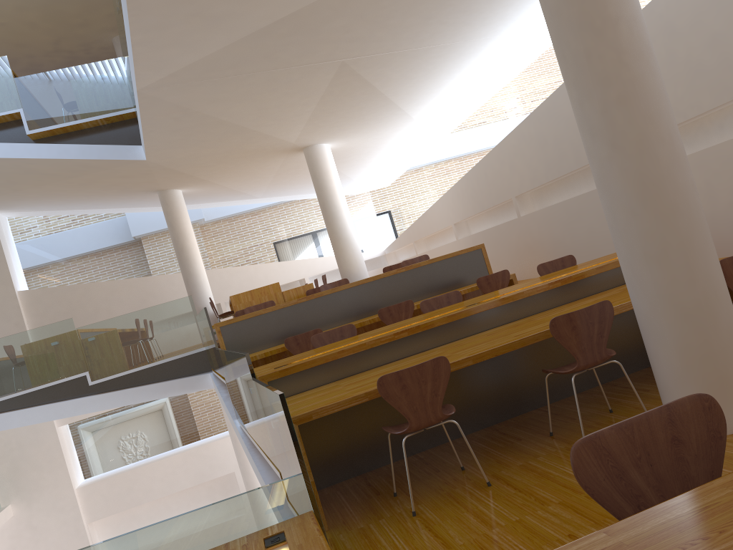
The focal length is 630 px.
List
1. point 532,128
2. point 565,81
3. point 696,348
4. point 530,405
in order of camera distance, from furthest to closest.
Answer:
1. point 532,128
2. point 530,405
3. point 565,81
4. point 696,348

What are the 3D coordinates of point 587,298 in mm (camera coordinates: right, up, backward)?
(1517, -165, -4362)

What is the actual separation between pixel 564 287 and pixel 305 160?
23.4 feet

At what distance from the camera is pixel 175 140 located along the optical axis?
323 inches

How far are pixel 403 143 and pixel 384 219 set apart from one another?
3.44 metres

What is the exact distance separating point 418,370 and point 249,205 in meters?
11.5

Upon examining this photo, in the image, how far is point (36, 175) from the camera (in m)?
9.79

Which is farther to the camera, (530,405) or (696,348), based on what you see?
(530,405)

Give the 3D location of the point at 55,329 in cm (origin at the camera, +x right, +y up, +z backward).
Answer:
(-425, -75, -868)

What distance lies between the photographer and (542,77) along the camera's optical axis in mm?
6847

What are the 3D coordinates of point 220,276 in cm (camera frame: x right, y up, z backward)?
(-313, -2, -1357)

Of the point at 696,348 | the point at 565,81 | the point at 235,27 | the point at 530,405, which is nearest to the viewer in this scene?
the point at 696,348

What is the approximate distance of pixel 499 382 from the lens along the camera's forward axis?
4.24 meters

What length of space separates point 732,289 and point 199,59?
4.60 m

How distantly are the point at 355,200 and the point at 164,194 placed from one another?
4536 mm

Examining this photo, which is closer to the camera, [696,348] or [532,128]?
[696,348]

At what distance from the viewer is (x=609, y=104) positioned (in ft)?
9.72

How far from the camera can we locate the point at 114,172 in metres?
9.86

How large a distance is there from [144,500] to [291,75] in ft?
32.5

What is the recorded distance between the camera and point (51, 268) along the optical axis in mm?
13096

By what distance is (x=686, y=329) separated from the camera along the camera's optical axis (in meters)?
2.93

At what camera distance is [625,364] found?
14.6 feet

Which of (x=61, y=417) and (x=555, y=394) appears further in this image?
(x=61, y=417)
